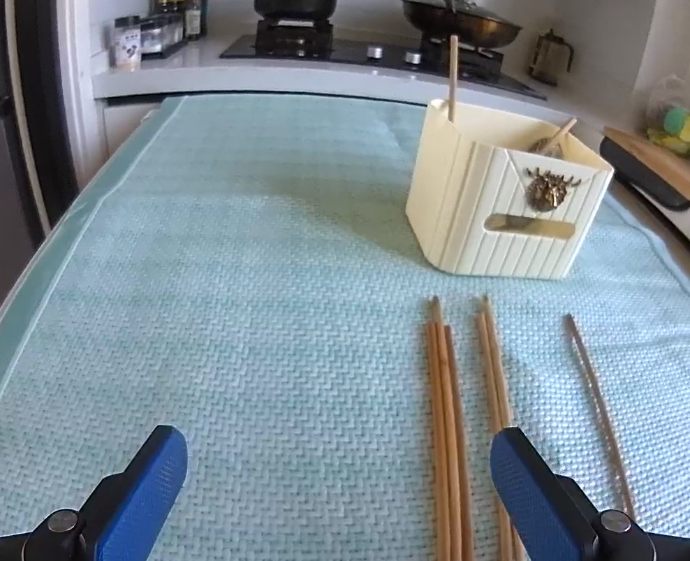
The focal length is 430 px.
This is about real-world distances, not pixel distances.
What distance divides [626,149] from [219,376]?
80.6 centimetres

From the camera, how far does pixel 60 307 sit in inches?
11.34

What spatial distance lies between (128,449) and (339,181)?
378 millimetres

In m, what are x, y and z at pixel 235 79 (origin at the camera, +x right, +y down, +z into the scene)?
(-0.204, -0.385, 0.740)

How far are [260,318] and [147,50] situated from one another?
2.632ft

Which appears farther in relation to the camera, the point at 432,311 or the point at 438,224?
the point at 438,224

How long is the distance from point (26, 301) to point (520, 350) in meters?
0.40

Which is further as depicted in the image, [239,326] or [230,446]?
[239,326]

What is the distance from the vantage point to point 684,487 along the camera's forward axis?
21.8 cm

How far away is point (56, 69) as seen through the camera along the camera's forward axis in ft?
1.97

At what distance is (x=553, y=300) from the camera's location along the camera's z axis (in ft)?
1.20

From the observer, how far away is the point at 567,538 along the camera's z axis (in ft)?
0.21

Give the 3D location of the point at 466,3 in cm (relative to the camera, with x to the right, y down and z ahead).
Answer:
(31.6, -72.5, 92.2)

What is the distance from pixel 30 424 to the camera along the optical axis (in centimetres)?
20.6

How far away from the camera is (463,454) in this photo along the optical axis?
9.16 inches

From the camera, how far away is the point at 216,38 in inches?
41.56

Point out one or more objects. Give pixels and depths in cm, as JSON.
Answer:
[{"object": "pale green mat", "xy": [235, 307], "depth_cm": 31.6}]

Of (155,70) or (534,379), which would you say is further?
(155,70)
